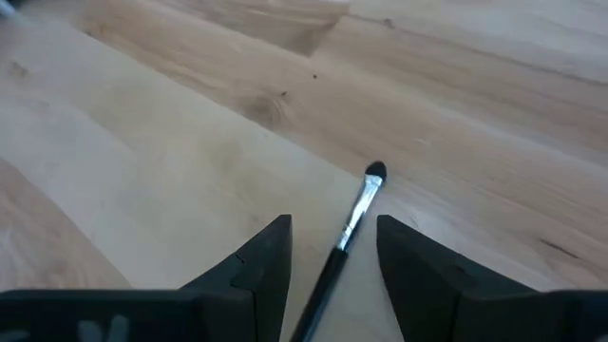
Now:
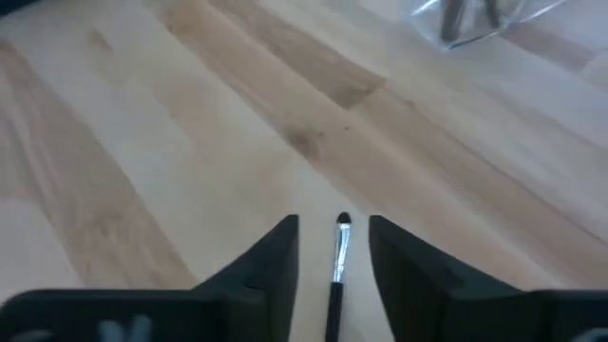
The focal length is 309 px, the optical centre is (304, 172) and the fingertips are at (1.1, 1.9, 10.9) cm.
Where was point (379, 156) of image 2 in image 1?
[364, 99]
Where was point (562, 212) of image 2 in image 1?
out of view
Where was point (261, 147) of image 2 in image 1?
[213, 132]
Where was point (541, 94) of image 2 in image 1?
out of view
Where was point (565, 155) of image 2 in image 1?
out of view
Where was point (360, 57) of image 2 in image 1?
out of view
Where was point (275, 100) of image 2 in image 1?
[220, 71]
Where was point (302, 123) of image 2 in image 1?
[258, 89]
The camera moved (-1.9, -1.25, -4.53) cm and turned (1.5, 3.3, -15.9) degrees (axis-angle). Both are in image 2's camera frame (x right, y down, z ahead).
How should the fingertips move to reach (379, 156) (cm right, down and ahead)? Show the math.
In image 1: (364, 99)
Lens distortion: small
With the camera's turn undone = (364, 99) rotated by (-1.5, -3.3, 15.9) degrees = (362, 125)
Parallax in y = 125 - 156 = -31 px
Pixels from centre = 125 - 172 = -47 px
Depth = (focal length * move down - pixels from centre * move ahead) / parallax = (309 * (-1.25) - (-47) * (-4.53)) / (-31) = (-386.25 - 212.91) / (-31) = -599.16 / (-31) = 19.3 cm
Right of the camera = (x - centre x) * depth / focal length = (379 - 304) * 19.3 / 309 = 4.7 cm
Down from the camera = (y - centre y) * depth / focal length = (156 - 172) * 19.3 / 309 = -1.0 cm
Offset = (right, down, depth) - fingertips = (4.7, -1.0, 19.3) - (1.1, 1.9, 10.9) = (3.6, -2.9, 8.4) cm
If I closed now, would that point be between the fingertips? no
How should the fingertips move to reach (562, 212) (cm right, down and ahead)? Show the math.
In image 1: out of view, so can't triangulate
Depth by eye ≈ 16.2 cm
Right of the camera ≈ 13.7 cm
Down from the camera ≈ 2.1 cm
Offset = (right, down, depth) - fingertips = (13.7, 2.1, 16.2) - (1.1, 1.9, 10.9) = (12.6, 0.2, 5.3) cm
If I closed now, would that point be between the fingertips? no
